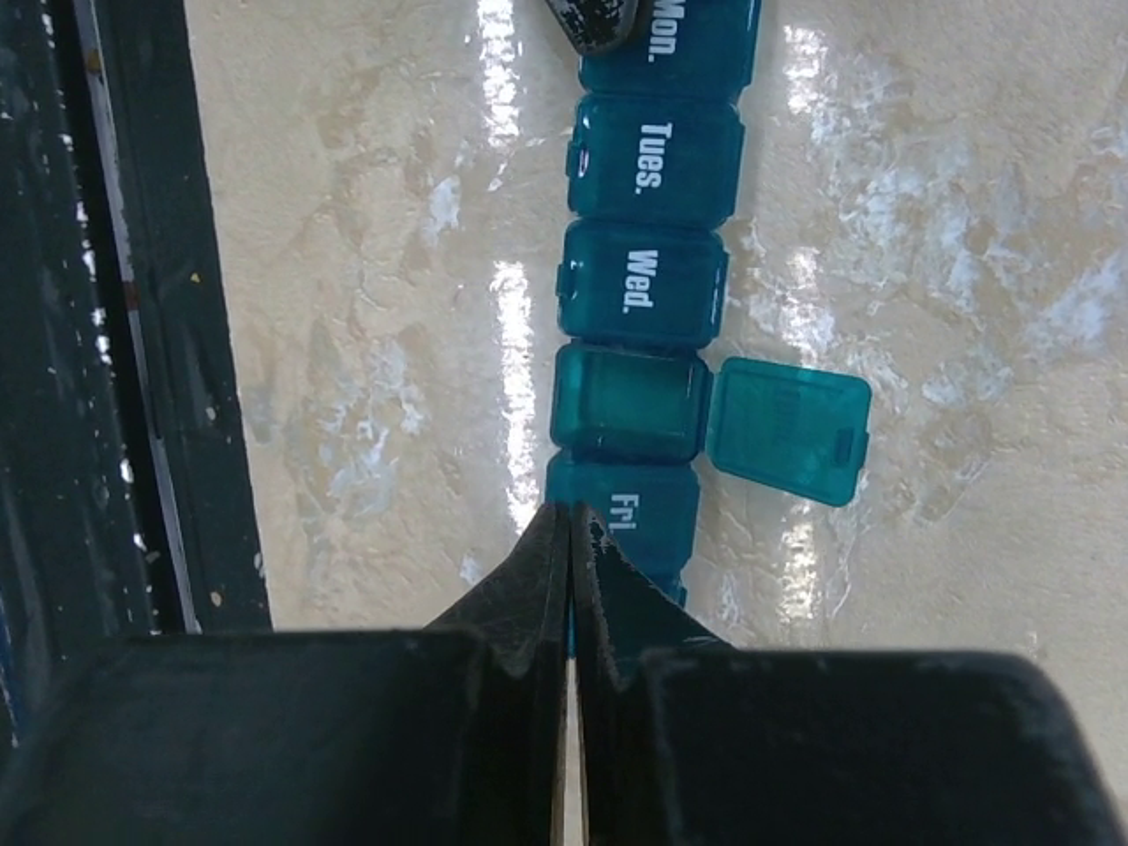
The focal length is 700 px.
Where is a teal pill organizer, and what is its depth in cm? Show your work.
Pixel: (637, 286)
Edges: (557, 277), (724, 294)
Span in pixels = √((724 − 557)² + (294 − 277)²) = 168 px
Physical span ≈ 4.1 cm
Depth = focal length × physical span / span in pixels = 700 × 4.1 / 168 = 17.1 cm
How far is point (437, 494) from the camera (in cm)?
21.2
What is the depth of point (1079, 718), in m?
0.19
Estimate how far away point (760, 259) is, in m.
0.18
